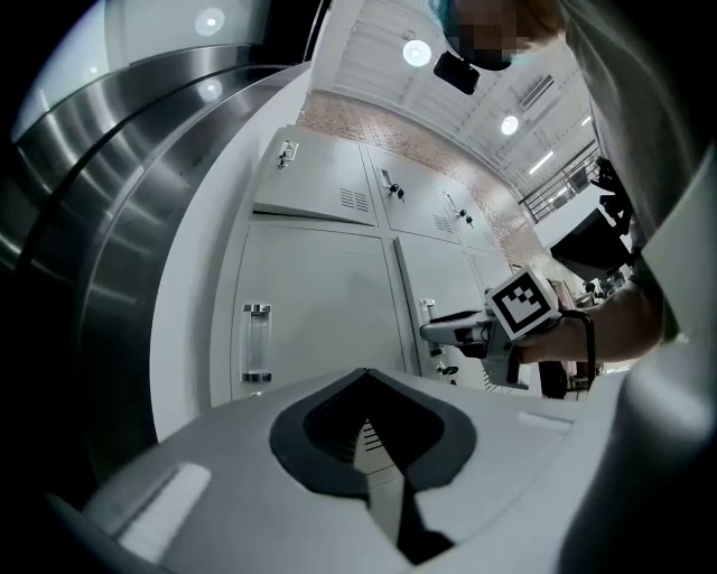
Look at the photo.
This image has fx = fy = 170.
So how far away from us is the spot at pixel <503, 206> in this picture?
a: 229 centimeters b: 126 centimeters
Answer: a
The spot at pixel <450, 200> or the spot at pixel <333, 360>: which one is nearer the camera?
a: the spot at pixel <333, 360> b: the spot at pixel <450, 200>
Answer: a
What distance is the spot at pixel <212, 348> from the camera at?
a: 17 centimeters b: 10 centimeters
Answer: a
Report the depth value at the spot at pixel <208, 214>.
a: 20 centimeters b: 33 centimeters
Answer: a
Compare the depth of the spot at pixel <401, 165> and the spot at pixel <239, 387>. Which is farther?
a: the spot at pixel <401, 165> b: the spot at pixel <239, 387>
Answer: a
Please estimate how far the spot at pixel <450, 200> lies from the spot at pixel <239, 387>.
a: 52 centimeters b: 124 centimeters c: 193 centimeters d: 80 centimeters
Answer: d
